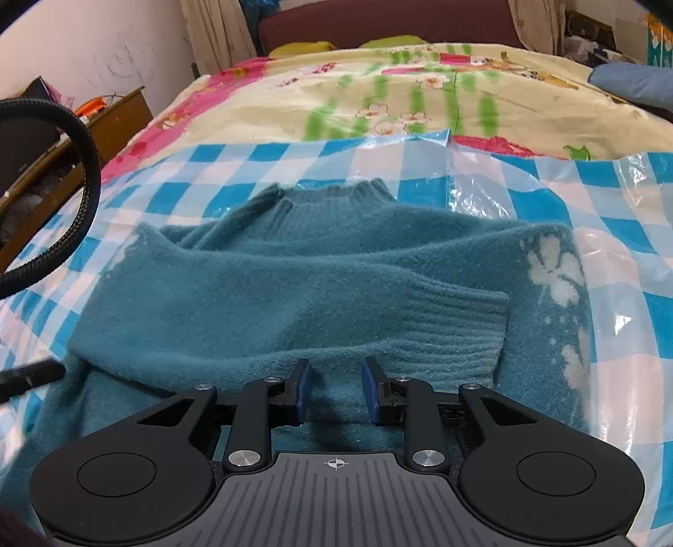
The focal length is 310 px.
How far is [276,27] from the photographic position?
4.812ft

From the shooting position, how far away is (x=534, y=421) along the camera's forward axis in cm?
6.3

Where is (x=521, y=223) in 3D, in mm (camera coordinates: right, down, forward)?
(136, -48, 200)

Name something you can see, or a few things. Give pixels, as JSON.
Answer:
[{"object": "blue-and-white checked plastic sheet", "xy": [609, 235]}]

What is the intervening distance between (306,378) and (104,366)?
0.189m

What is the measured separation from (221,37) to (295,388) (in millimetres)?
2265

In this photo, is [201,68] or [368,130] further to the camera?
[201,68]

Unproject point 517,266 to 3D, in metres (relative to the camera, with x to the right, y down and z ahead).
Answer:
(0.115, -0.014, 0.176)

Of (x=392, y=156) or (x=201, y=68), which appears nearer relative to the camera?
(x=392, y=156)

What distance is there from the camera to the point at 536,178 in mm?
270

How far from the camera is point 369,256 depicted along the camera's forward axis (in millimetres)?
206

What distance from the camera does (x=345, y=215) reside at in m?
0.259

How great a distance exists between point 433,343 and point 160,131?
0.899m

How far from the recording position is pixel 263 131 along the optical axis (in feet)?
1.430

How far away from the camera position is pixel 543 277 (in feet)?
0.554

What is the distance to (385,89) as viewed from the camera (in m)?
0.415

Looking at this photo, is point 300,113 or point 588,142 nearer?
point 588,142

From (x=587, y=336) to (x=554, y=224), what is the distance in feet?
0.286
